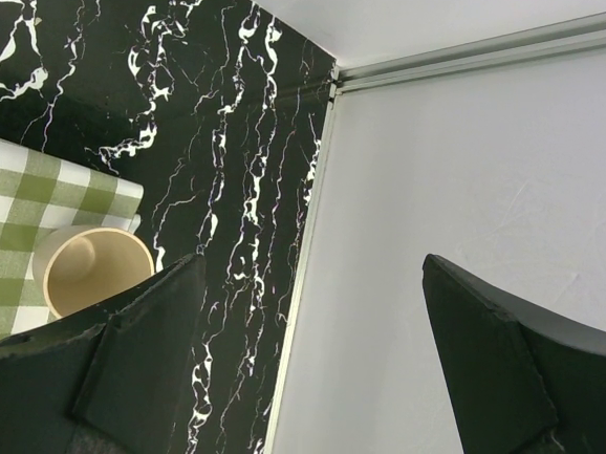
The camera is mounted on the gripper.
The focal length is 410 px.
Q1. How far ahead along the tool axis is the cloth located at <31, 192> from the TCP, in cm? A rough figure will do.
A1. 15 cm

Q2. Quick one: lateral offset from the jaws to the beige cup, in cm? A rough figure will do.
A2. left: 22 cm

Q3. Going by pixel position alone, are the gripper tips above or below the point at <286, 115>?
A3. below

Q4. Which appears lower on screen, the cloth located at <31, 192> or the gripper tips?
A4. the gripper tips

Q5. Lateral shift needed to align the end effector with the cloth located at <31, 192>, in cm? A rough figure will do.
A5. left: 24 cm

